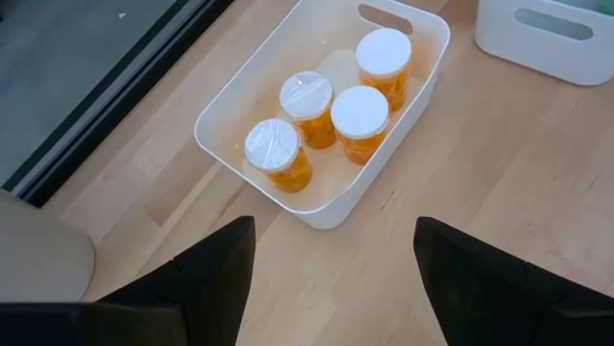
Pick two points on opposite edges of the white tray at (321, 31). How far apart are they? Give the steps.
True size ≈ 21.0 cm
Edges: (257, 187), (393, 1)
Size in the image = √((393 - 257)² + (187 - 1)²) = 230 px
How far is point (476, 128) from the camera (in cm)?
33.4
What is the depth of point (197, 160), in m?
0.393
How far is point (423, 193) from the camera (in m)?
0.323
